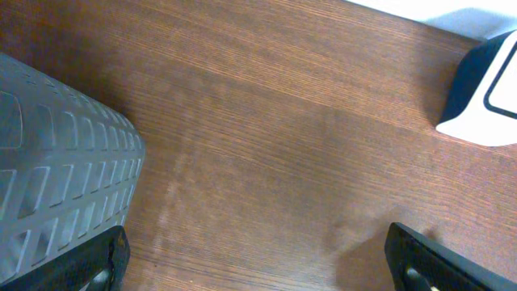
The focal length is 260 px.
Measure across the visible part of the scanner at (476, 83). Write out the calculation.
True size ≈ 12.6 cm
Endpoints: (476, 47), (476, 143)
Size in the image = 143 - 47 = 96 px
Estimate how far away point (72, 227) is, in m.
0.190
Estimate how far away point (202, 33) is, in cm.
36.0
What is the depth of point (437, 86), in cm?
36.6
